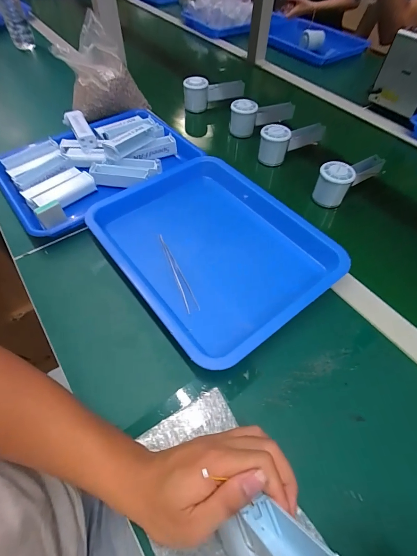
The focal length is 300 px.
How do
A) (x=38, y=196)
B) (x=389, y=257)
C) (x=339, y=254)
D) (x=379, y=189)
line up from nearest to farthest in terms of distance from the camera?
1. (x=339, y=254)
2. (x=38, y=196)
3. (x=379, y=189)
4. (x=389, y=257)

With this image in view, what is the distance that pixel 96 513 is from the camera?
1.270 ft

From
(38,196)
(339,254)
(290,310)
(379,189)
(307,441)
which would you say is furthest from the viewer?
(379,189)

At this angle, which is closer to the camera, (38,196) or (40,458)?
(40,458)

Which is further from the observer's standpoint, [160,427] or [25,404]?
[160,427]

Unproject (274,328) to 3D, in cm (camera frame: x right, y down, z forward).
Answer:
(7.8, 5.9, 34.8)

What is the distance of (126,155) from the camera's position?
533mm

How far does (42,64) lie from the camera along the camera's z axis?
95.5 cm

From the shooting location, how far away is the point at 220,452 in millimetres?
232

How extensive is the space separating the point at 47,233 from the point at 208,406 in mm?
341

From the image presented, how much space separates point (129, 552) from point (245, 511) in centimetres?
25.2

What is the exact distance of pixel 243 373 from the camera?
34.8 cm

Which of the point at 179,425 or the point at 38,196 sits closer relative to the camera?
the point at 179,425

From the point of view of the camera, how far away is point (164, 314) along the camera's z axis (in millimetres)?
383

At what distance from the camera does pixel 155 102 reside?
858mm

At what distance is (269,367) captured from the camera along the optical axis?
350 millimetres

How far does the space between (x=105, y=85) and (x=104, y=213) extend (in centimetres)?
34.5

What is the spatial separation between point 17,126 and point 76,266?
93.8cm

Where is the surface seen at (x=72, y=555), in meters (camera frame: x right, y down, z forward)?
(-0.145, 0.295, 0.315)

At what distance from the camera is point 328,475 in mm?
293

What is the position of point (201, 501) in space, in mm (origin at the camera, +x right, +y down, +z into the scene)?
(-5, 164, 217)

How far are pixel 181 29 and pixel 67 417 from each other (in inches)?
54.67

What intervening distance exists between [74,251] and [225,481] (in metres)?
0.370
